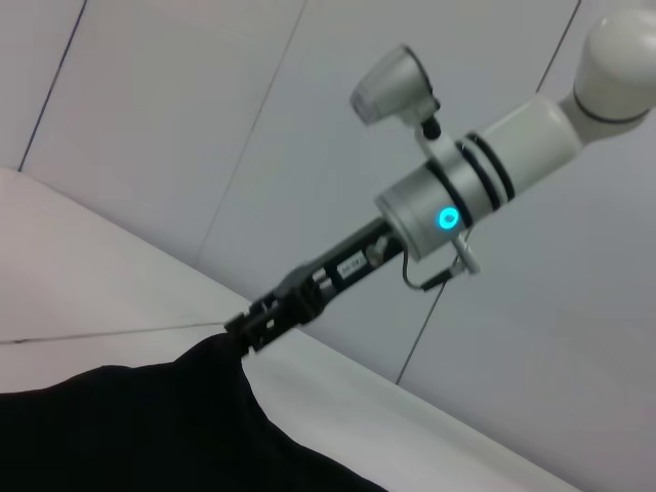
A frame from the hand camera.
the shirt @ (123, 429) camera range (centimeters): 40.4
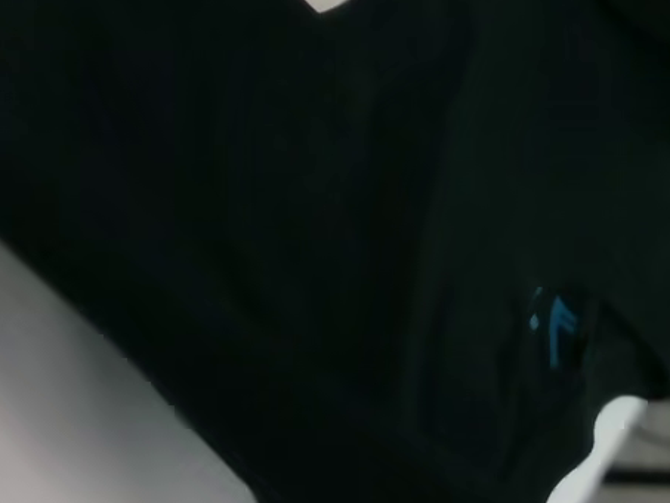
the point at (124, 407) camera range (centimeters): 18.9
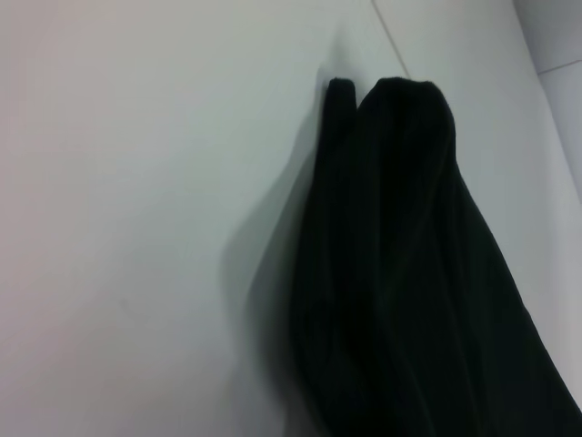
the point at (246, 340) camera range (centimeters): 17.5
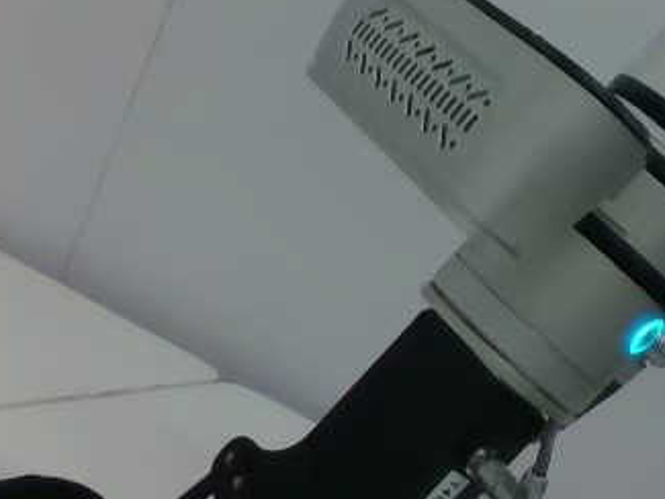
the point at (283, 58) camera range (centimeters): 91.0
